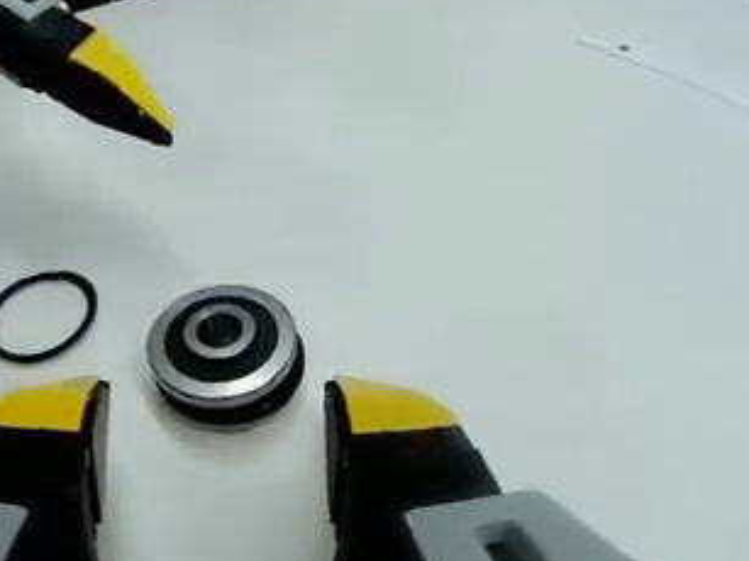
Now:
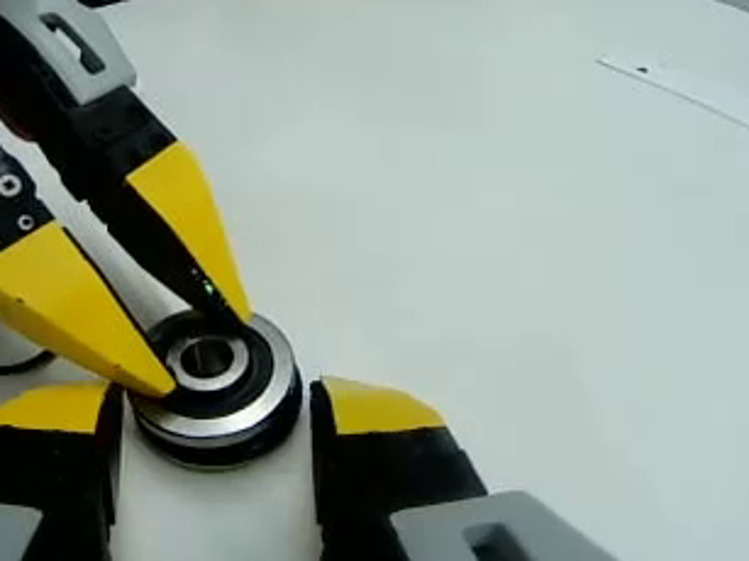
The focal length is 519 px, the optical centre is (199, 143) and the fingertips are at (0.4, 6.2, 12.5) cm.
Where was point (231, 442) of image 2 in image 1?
[241, 403]
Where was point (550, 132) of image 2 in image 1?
[532, 115]
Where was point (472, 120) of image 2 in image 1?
[455, 106]
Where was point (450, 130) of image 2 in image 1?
[434, 116]
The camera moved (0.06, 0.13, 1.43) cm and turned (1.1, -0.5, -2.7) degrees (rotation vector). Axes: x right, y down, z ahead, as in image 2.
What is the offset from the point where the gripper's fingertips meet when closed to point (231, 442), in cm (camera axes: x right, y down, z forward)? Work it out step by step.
Same point in image 1: (241, 403)
Lens distortion: too large to triangulate
Depth by eye ≈ 10.1 cm
Right of the camera ≈ 0.7 cm
Down from the camera ≈ 6.6 cm
Offset = (right, down, depth) − fingertips = (0.7, 6.6, 10.1) − (0.4, 6.2, 12.5) = (0.3, 0.4, -2.4) cm
Between the fingers? yes
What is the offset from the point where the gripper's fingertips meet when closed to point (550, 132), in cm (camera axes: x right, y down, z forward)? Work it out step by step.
Same point in image 1: (532, 115)
Lens distortion: too large to triangulate
Depth by eye ≈ 22.4 cm
Right of the camera ≈ 18.1 cm
Down from the camera ≈ -0.5 cm
Offset = (right, down, depth) − fingertips = (18.1, -0.5, 22.4) − (0.4, 6.2, 12.5) = (17.7, -6.7, 9.9) cm
Between the fingers? no
